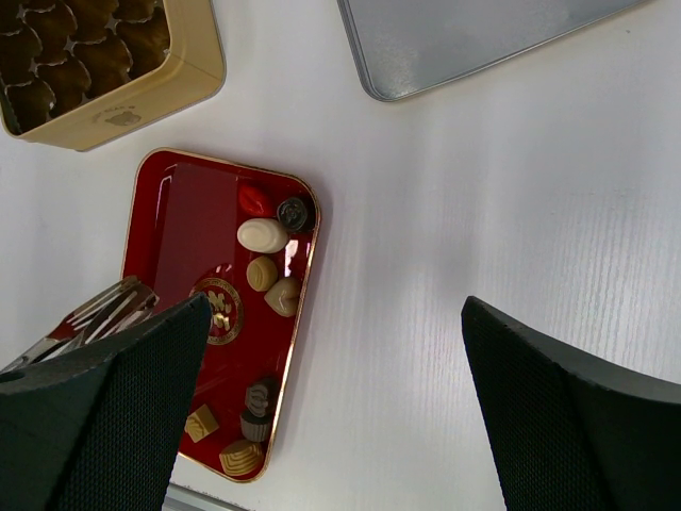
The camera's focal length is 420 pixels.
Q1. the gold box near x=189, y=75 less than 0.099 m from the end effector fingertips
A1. no

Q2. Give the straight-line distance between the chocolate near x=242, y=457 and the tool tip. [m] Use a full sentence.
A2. The distance from the fingertips to the chocolate near x=242, y=457 is 0.219 m.

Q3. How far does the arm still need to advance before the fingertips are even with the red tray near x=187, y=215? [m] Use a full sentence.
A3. Only counting the approach direction, the red tray is forward of the fingertip plane by 0.162 m.

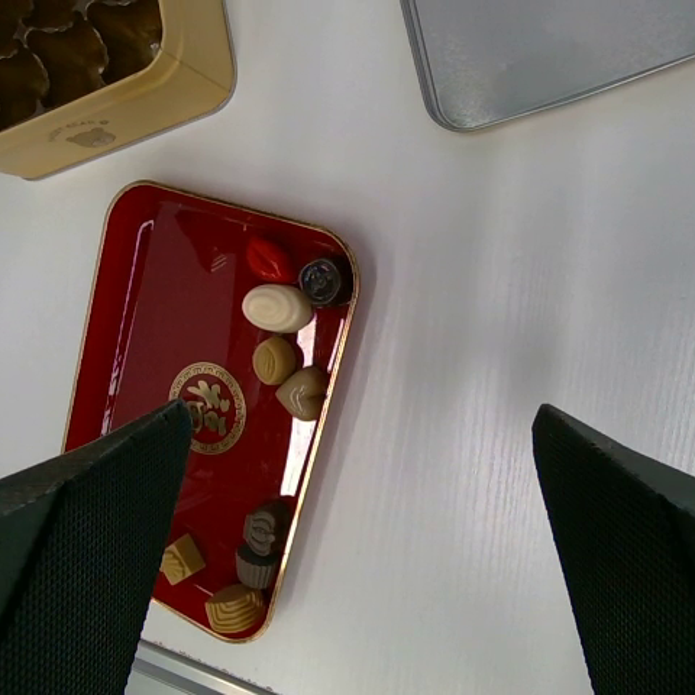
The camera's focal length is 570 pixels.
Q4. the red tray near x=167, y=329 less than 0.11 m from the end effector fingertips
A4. no

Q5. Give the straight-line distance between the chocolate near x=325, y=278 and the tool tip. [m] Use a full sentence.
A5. The distance from the fingertips to the chocolate near x=325, y=278 is 0.150 m.

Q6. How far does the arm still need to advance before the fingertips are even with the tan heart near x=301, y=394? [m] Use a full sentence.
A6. Only counting the approach direction, the tan heart near x=301, y=394 is forward of the fingertip plane by 0.092 m.

